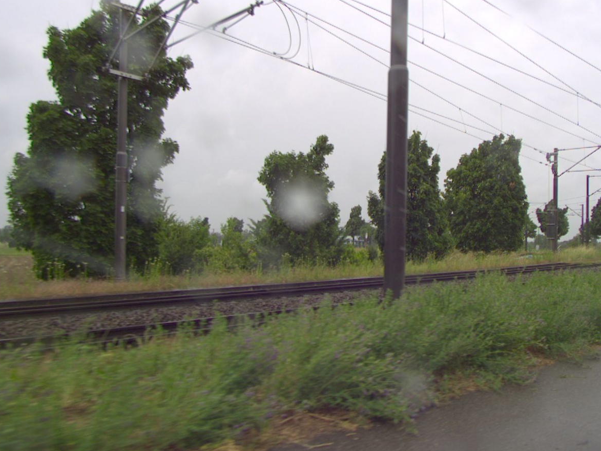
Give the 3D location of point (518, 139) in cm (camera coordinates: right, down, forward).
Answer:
(1733, -660, 3980)

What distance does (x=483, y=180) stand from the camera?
37055mm

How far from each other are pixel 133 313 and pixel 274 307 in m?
2.72

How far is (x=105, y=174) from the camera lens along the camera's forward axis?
16156 mm

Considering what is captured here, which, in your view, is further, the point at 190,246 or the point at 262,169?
the point at 190,246

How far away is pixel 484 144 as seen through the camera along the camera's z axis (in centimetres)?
3845

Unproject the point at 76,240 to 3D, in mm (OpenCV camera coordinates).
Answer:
(-6709, 438, 15567)

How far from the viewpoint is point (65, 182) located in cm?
1556

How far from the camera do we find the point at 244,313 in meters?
9.57

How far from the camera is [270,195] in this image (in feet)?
77.8

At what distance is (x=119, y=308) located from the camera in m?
8.99

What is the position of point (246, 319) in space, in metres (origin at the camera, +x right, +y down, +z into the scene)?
(-0.92, 1.56, 8.76)

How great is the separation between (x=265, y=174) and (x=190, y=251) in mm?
16346

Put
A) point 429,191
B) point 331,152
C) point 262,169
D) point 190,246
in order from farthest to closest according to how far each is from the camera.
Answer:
point 190,246 → point 429,191 → point 331,152 → point 262,169

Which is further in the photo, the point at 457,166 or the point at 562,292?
the point at 457,166

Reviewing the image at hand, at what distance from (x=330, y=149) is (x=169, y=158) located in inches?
321

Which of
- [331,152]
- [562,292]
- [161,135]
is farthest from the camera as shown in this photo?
[331,152]

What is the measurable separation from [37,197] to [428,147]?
22.9m

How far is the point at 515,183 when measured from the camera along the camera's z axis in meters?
36.8

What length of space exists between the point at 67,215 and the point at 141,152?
4743 millimetres

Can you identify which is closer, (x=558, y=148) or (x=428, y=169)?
(x=428, y=169)

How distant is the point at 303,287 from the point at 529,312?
8150 millimetres

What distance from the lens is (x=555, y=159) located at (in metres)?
33.3
